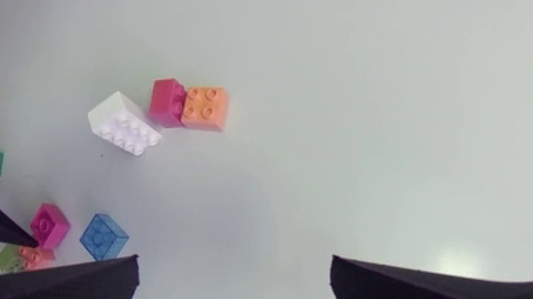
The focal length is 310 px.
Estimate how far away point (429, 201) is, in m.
0.205
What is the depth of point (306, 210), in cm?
22.7
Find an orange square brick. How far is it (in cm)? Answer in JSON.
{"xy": [205, 105], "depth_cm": 24.0}
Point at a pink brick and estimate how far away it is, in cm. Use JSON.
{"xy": [50, 226], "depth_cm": 25.5}
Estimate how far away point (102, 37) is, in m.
0.312
